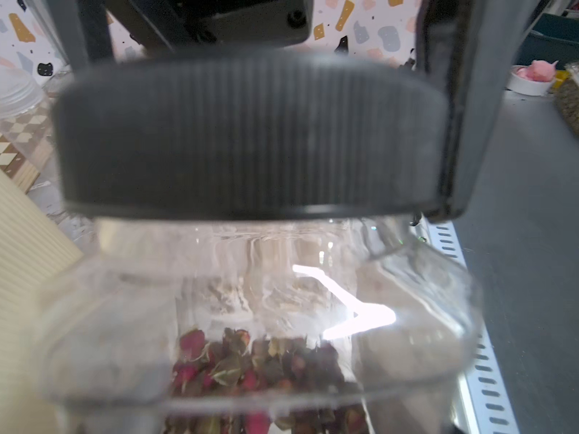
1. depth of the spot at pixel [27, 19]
50.4 cm.
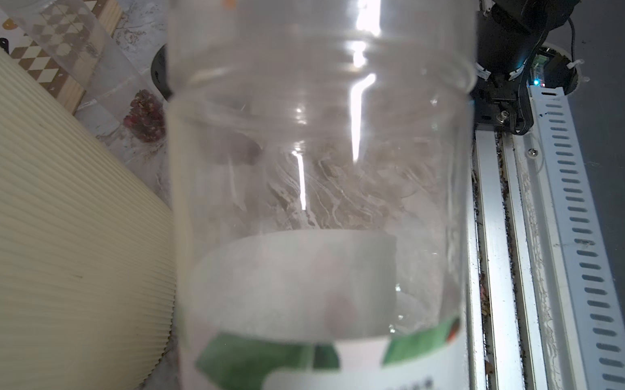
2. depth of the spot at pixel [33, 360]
12.5 cm.
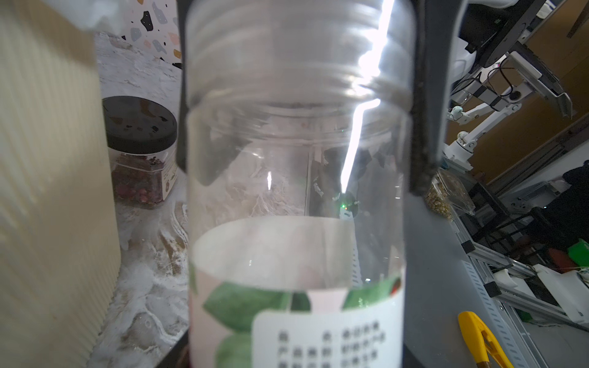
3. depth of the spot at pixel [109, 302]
21.9 cm.
